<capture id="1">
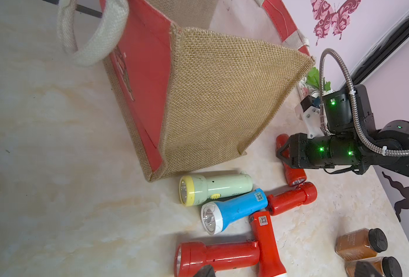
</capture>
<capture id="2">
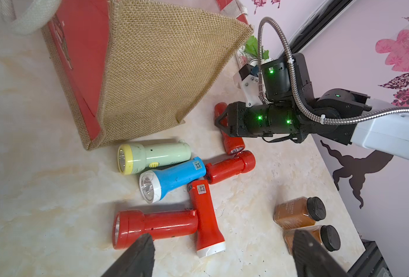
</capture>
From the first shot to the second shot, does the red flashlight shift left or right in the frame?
left

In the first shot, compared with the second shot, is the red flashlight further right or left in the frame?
right

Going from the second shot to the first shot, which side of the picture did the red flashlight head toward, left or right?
right

